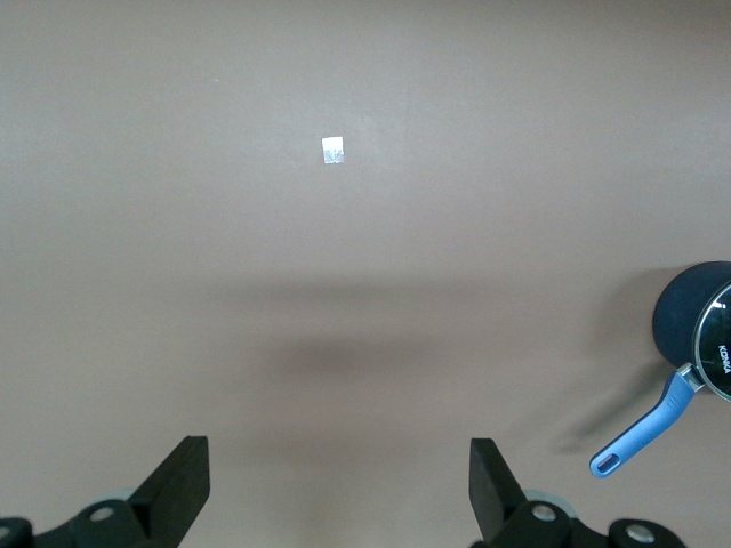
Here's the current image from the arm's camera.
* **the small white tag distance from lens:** 54.2 cm
